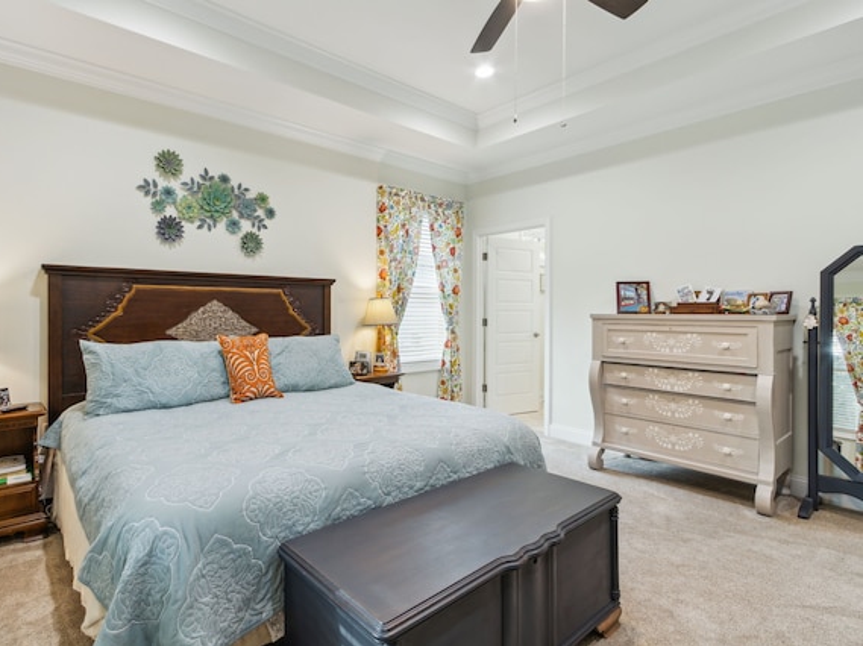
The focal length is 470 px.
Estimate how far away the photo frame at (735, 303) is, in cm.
320.7
